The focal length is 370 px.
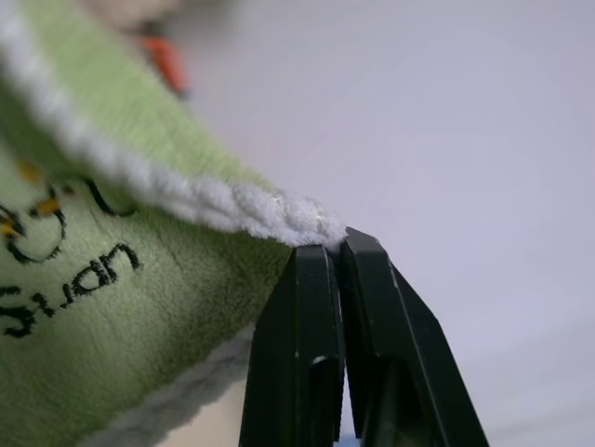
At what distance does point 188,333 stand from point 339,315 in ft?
0.174

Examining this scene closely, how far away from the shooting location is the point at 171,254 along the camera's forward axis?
108 mm

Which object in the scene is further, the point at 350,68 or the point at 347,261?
the point at 350,68

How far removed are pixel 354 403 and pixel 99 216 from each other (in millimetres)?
91

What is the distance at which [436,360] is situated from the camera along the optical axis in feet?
0.202

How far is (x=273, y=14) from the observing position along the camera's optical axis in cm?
86.3

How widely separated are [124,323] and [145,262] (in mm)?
19

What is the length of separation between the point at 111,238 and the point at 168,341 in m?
0.036

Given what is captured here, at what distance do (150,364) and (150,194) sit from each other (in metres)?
0.049

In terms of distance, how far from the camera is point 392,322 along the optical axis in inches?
2.56

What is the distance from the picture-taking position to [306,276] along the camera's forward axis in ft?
0.245

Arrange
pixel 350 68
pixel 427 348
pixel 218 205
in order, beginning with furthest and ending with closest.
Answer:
pixel 350 68 > pixel 218 205 > pixel 427 348

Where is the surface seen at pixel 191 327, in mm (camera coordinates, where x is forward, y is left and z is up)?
(102, 28, -29)

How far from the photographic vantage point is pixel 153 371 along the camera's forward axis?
0.339 ft

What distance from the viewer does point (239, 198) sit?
8.6 cm

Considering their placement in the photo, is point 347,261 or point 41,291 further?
point 41,291

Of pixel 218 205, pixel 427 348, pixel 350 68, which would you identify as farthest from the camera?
pixel 350 68

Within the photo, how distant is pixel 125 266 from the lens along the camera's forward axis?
10.9 centimetres

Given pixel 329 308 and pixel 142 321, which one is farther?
pixel 142 321

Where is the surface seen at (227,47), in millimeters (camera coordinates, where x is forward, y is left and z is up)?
(899, 162, 434)

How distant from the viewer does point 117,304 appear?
0.108 meters

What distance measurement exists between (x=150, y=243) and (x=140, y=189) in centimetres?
2.2

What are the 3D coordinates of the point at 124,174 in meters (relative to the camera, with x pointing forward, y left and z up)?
(0.094, 0.044, 0.013)
